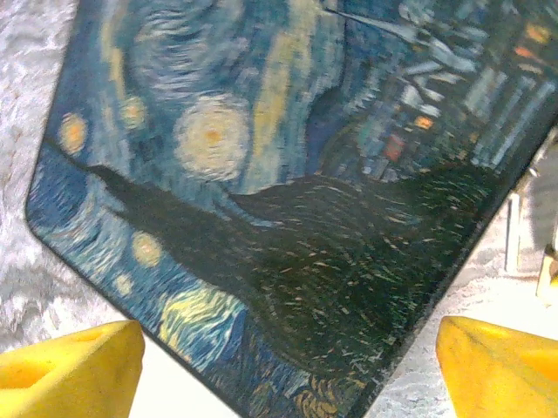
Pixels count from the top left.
Q1. How far is the spot at pixel (177, 109) from me, looking through this camera (inches)? Format: JSON
A1. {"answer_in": 5.0}

Q2. the camera and the spot at pixel (109, 37) more than 10 inches apart? Format: JSON
A2. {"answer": false}

Q3. What's the camera depth reading for the spot at pixel (328, 238) (inches)? Format: JSON
A3. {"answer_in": 4.2}

Q4. Can you tell if the spot at pixel (263, 69) is closer to the camera than the spot at pixel (471, 207)? Format: JSON
A4. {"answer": false}

Q5. the depth at the spot at pixel (449, 181) (inches)? Format: JSON
A5. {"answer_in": 3.6}

Q6. Not the pixel distance, the real one: how far is the spot at pixel (449, 181) from the spot at pixel (353, 394) (inches)? Format: JSON
A6. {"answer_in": 2.9}

